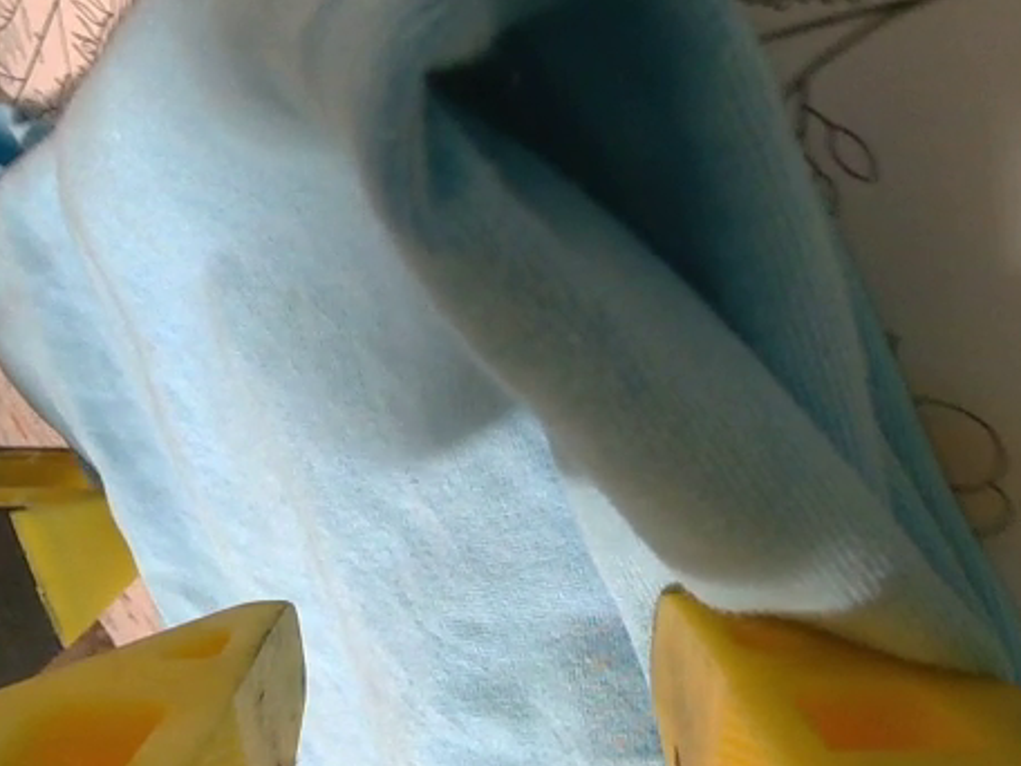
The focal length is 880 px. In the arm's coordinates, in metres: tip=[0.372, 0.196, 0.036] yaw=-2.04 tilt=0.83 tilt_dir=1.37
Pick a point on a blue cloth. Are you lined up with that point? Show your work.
Blue cloth: at (565, 258)
Going straight down, the gripper lands at: (581, 549)
Error right in the image ≈ 0.000 m
Error up in the image ≈ 0.044 m
Image right, in the arm's axes = (cos(yaw), sin(yaw)) = (cos(-2.04), sin(-2.04)) = (-0.452, -0.892)
Image up, in the arm's axes = (-sin(yaw), cos(yaw)) = (0.892, -0.452)
Move = error right · image right + error up · image up = 0.000 · (-0.452, -0.892) + 0.044 · (0.892, -0.452) = (0.039, -0.020) m
Target = tip + move = (0.372, 0.196) + (0.039, -0.020) = (0.411, 0.176) m
Length of the move = √(0.039² + (-0.020)²) = 0.044 m
Lined up (within 0.02 m)? 0.044 ≥ 0.02, so no
